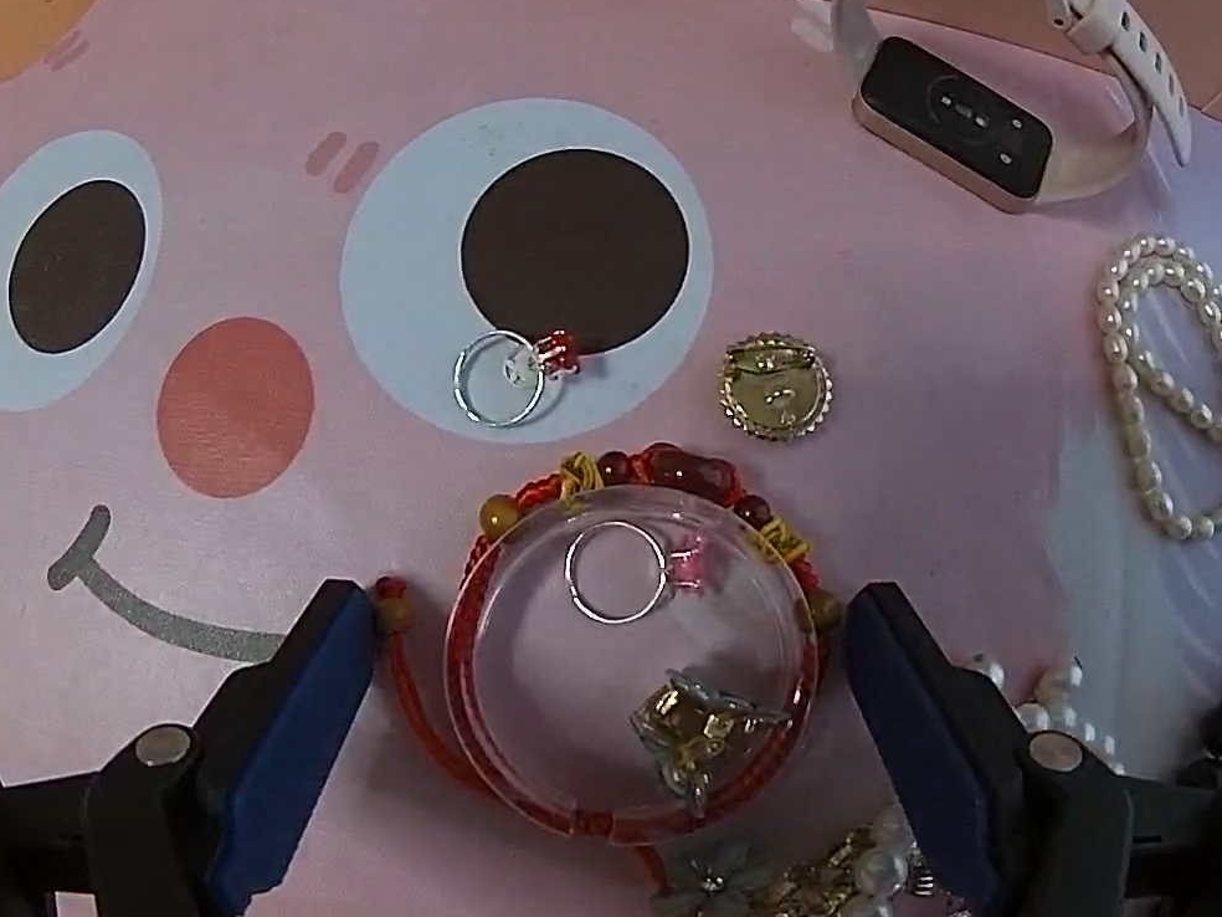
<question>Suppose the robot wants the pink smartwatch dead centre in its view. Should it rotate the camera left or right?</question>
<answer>Right.</answer>
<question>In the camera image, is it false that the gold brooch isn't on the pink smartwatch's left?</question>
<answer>Yes.</answer>
